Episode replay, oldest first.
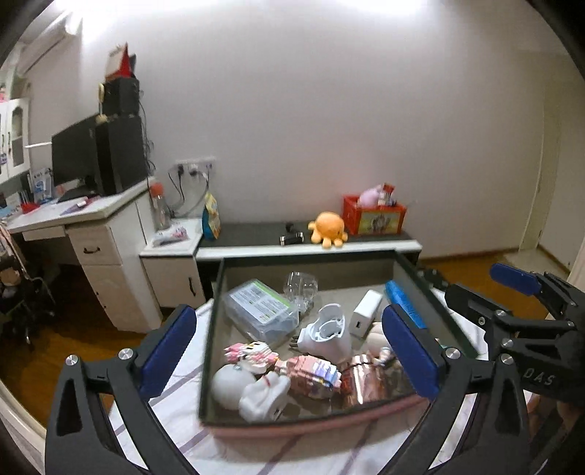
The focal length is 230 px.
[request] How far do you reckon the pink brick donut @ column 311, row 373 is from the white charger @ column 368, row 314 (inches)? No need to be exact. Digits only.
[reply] 4
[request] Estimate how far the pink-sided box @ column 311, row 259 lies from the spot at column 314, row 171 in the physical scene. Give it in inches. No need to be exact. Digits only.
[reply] 39
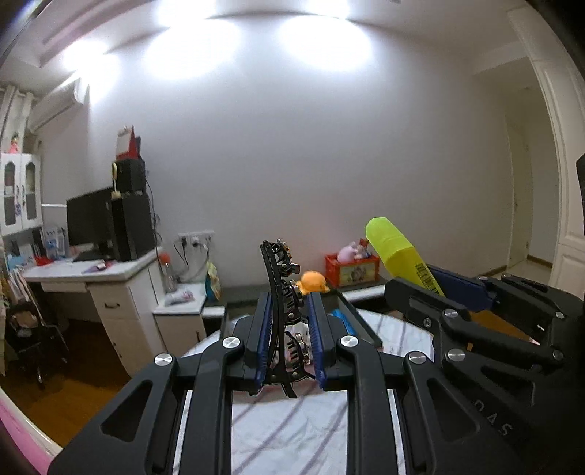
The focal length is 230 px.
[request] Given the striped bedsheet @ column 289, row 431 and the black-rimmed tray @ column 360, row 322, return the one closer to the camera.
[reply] striped bedsheet
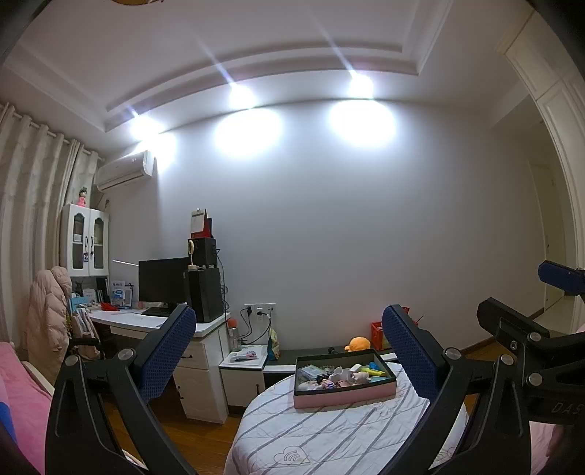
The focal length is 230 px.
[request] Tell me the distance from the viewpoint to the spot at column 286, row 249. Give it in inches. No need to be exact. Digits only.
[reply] 68
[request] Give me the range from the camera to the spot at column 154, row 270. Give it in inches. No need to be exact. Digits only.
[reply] 65
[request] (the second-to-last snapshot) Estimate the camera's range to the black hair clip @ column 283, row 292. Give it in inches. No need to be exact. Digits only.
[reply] 5
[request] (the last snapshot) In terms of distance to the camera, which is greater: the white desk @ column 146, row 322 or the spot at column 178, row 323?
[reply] white desk @ column 146, row 322
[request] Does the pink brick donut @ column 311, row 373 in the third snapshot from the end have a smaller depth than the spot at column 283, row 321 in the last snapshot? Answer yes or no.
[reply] yes
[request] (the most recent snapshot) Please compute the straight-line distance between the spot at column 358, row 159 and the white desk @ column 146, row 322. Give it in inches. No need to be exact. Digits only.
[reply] 83
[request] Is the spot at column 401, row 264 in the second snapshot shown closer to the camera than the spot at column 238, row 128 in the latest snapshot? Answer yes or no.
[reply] yes
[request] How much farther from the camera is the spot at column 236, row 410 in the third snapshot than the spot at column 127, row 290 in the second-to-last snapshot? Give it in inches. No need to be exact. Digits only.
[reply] 15
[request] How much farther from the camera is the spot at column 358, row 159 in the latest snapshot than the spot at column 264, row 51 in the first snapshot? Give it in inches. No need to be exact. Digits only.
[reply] 35
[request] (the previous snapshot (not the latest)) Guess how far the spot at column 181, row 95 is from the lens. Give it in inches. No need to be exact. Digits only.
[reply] 47
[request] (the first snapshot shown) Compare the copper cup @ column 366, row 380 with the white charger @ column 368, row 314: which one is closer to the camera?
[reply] copper cup
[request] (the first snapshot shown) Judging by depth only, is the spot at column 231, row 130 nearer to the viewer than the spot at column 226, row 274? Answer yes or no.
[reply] no
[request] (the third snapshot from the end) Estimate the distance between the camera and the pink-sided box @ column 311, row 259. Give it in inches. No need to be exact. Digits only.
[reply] 13
